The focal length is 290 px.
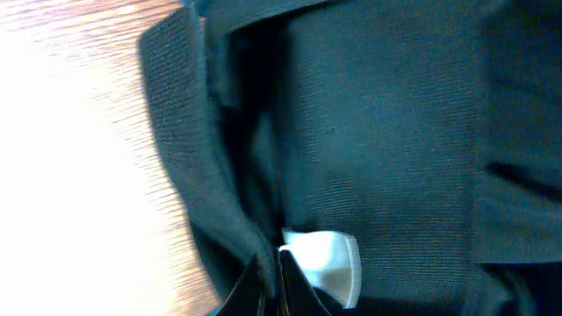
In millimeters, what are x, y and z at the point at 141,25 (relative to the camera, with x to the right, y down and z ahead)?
(-76, -73, 157)

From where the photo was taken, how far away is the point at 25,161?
154mm

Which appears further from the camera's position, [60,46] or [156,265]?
[156,265]

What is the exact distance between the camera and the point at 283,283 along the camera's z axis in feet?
0.226

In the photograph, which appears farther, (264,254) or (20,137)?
(20,137)

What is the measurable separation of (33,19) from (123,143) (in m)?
0.076

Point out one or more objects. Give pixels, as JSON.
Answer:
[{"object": "small white tag", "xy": [327, 262]}, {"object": "dark garment", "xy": [385, 132]}]

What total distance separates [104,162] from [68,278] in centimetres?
7.2

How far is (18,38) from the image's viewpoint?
146mm

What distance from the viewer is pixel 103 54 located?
155 mm

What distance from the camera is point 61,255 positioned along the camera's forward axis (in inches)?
6.41

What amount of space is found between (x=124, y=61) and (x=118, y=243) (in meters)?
0.106

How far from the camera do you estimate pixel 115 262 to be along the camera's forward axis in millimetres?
169

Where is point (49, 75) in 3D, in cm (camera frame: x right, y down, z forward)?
(-12.2, -4.4, 15.1)

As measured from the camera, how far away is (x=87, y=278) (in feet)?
0.548

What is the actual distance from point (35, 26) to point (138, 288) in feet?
0.513

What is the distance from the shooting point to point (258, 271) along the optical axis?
0.243 feet
